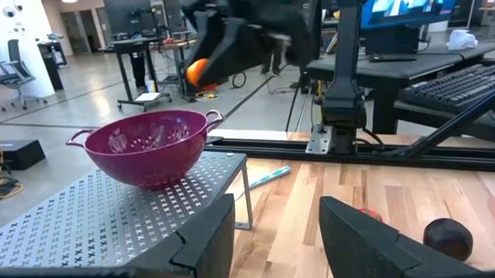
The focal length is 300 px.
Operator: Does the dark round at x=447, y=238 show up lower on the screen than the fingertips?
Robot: yes
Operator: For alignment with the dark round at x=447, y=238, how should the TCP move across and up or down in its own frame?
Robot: 24.5 centimeters to the right, then 17.5 centimeters down
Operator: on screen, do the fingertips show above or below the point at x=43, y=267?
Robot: above
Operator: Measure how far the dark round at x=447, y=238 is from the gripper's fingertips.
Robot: about 37.6 centimeters
